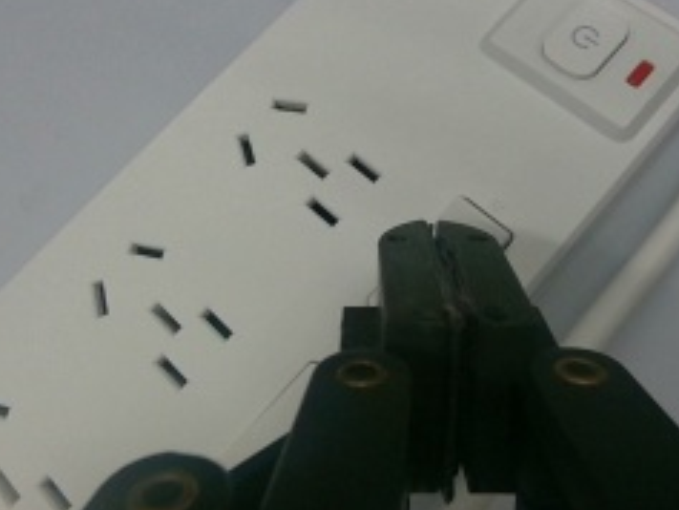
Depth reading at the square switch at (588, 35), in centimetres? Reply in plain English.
The square switch at (588, 35) sits 12.7 centimeters from the camera.
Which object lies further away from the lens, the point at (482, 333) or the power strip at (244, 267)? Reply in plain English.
In terms of distance to the camera, between the point at (482, 333) and the power strip at (244, 267) the larger belongs to the power strip at (244, 267).
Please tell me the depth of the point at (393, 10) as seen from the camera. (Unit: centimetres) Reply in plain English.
The point at (393, 10) sits 14.1 centimeters from the camera.
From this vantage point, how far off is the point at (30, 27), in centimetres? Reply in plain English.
Along the camera's viewing axis, the point at (30, 27) is 19.4 centimeters out.
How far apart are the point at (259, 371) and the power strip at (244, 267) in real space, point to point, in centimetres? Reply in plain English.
Between the point at (259, 371) and the power strip at (244, 267), the distance is 2.1 centimeters.
